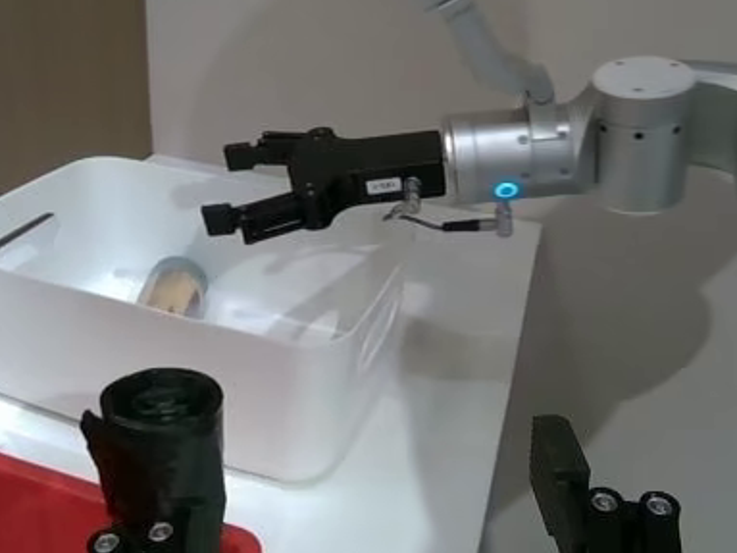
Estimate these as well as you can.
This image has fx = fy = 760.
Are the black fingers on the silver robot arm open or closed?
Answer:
The black fingers are open, with a gap between their tips.
What's the depth to pixel <541, 353> (cm)?
Answer:
Estimated at 92.5cm.
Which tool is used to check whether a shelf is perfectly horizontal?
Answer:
A spirit level
Please report how much more distance separates the camera from pixel <324, 29> than from the white box at pixel <151, 336>. Report lengths in cm.
Answer:
Looks like 35.9cm.
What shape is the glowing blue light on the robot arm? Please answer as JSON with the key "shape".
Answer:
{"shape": "ring"}
Work out how far the spot at pixel <174, 286> is from the camera's viewpoint. Report lengths in cm.
Answer:
Depth: 59.0cm.
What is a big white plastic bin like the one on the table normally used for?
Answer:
Storing or carrying things
